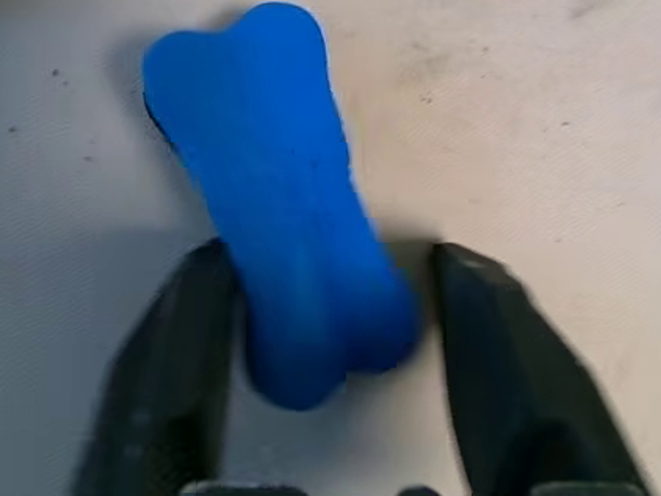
- Any idea how far the blue eraser @ (273, 204) is from the point at (271, 118), in inches? Reply in plain English.
- Going straight from the blue eraser @ (273, 204) to the point at (271, 118) covers 0.6 inches.
- Say how far the point at (238, 440) is from the point at (220, 288). In inches, please. Reply in plain English.
- The segment joining the point at (238, 440) and the point at (220, 288) has a length of 2.2 inches.
- Is distance camera to the blue eraser @ (273, 204) smaller than 10 inches?
- Yes.
- How far is the point at (259, 244) from where the picture was taken, in inches? Reply in plain English.
- The image puts the point at (259, 244) at a depth of 4.5 inches.
- If you stretched a string from the point at (509, 39) straight to the point at (229, 152), how long would it be, in inches? Reply in plain English.
- The actual distance between the point at (509, 39) and the point at (229, 152) is close to 2.6 inches.
